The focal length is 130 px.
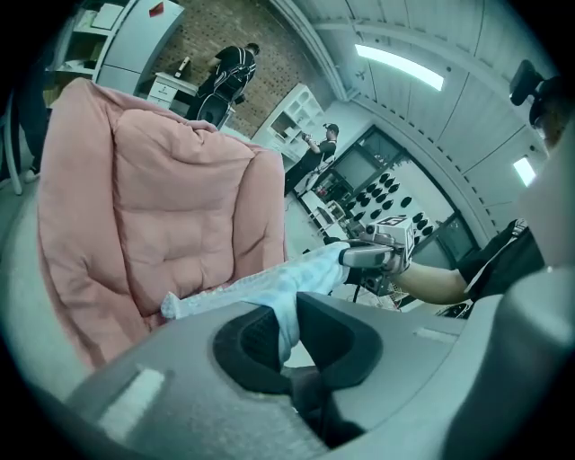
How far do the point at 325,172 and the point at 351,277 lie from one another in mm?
3313

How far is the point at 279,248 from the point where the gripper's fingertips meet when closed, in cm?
37.6

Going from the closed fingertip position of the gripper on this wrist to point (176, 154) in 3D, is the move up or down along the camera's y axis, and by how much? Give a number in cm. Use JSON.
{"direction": "up", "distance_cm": 19.9}

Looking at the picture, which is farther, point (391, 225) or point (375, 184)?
point (375, 184)

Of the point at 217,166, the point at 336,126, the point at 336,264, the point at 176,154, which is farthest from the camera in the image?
the point at 336,126

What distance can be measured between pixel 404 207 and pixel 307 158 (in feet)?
7.185

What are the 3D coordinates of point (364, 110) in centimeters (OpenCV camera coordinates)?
(168.6, -258.9, 227.1)

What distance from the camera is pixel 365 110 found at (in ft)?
7.425

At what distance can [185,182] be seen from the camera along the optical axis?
0.262 m

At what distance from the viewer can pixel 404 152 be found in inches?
84.65

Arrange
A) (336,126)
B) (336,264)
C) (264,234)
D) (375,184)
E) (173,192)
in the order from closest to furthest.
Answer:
1. (336,264)
2. (173,192)
3. (264,234)
4. (336,126)
5. (375,184)

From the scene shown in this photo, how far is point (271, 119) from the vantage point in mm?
2279

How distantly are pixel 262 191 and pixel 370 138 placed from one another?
11.202ft

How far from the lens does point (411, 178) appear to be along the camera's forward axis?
7.004ft

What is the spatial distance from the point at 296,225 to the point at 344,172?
1.823 m

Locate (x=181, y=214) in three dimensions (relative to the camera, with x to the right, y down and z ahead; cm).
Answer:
(-29.3, -3.1, 31.2)

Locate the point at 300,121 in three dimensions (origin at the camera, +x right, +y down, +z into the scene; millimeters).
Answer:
(242, -2285, 2547)

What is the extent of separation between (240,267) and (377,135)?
367.6cm

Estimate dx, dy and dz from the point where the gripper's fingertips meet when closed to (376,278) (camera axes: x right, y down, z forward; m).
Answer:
(0.159, 0.049, 0.113)

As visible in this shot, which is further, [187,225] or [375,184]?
[375,184]

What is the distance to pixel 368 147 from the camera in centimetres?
256.9

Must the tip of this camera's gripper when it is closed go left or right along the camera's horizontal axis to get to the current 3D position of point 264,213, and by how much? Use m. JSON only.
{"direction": "left", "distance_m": 0.092}

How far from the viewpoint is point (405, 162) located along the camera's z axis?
2.170m

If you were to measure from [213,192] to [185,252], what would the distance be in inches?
7.88

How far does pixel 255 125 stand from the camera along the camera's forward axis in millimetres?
2393

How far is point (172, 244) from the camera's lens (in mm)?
296

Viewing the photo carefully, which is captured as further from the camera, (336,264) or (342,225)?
(342,225)
